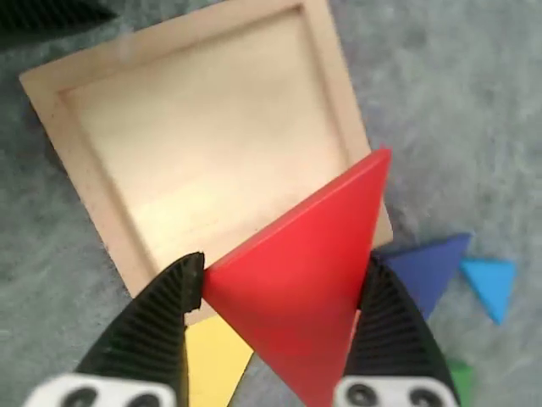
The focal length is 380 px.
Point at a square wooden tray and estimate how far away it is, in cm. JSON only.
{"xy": [192, 126], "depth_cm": 16.5}
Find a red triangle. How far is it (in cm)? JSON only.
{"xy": [284, 288], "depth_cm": 11.9}
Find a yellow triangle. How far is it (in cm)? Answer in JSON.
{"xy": [218, 355], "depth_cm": 18.7}
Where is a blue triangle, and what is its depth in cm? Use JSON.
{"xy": [489, 277], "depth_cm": 20.3}
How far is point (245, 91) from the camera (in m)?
0.166
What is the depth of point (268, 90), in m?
0.168
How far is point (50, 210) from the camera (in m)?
0.162
